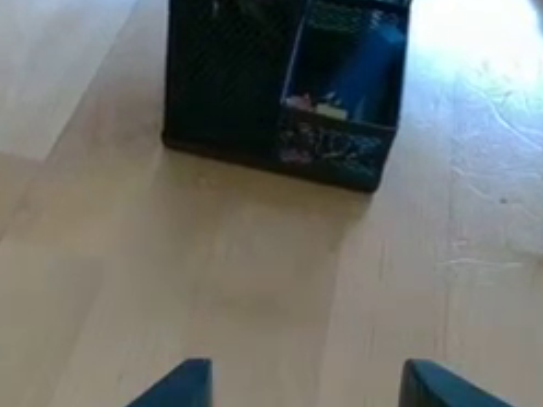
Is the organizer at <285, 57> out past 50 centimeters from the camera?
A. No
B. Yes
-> A
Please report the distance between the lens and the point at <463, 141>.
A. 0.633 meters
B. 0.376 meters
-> B
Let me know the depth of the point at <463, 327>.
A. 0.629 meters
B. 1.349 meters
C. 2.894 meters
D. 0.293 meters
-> D
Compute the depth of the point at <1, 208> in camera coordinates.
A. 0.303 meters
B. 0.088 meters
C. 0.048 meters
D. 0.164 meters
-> A
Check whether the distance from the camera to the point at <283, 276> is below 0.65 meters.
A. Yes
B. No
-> A
